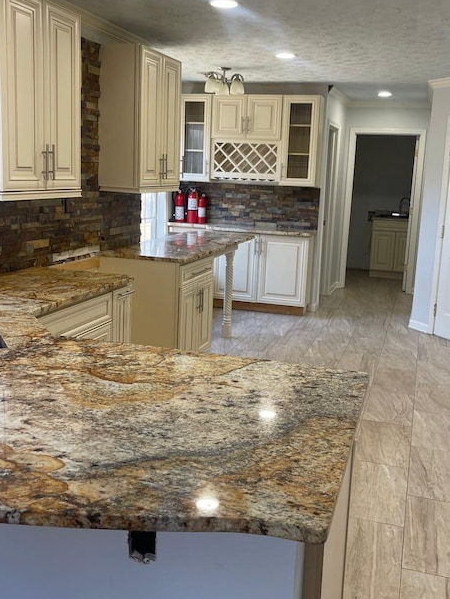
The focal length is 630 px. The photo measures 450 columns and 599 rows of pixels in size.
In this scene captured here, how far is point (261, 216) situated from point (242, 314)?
1.12 meters

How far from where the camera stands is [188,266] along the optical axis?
14.1 feet

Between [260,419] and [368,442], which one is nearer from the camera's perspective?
[260,419]

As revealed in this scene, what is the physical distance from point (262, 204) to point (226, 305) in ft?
5.33

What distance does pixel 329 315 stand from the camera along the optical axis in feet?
22.1

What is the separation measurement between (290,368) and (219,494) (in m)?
0.83

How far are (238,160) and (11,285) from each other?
3983 mm

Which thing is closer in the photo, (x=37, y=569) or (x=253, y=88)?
(x=37, y=569)

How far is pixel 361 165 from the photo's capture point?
978 centimetres

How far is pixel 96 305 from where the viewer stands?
3.25 metres

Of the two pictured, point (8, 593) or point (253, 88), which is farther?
point (253, 88)

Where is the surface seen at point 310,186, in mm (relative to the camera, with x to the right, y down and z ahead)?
(889, -1175, 6492)

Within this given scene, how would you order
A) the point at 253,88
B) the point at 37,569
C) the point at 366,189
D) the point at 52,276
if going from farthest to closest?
the point at 366,189 > the point at 253,88 > the point at 52,276 > the point at 37,569

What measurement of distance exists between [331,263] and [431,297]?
2.13m

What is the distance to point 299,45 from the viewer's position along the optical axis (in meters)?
4.39

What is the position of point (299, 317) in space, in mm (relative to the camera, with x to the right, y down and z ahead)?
(784, 187, 6620)

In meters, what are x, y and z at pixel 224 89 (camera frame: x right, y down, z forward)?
(0.00, -1.60, 4.73)

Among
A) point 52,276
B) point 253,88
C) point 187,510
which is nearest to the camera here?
point 187,510

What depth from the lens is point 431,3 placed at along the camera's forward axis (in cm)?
315

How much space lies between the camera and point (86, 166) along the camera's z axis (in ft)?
13.4

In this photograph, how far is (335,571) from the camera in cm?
179

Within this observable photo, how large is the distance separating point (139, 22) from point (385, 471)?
10.1 ft

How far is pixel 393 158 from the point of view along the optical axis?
9.65 meters
